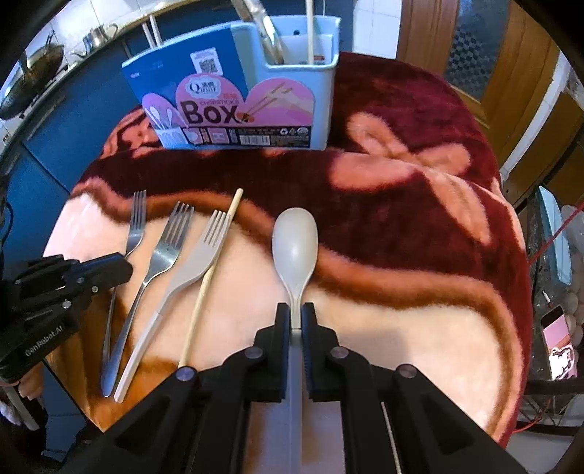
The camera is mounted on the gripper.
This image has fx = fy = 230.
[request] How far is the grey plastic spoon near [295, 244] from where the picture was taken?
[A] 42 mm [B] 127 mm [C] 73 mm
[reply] B
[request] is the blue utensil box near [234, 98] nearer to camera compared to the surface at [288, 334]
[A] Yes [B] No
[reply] B
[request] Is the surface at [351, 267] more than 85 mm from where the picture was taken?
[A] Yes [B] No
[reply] A
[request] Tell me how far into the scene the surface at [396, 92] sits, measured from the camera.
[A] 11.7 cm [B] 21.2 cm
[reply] B
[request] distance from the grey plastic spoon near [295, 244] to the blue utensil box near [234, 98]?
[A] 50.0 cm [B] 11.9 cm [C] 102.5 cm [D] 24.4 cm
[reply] B
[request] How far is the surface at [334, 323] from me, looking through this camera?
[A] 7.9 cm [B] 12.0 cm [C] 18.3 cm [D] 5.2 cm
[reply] B
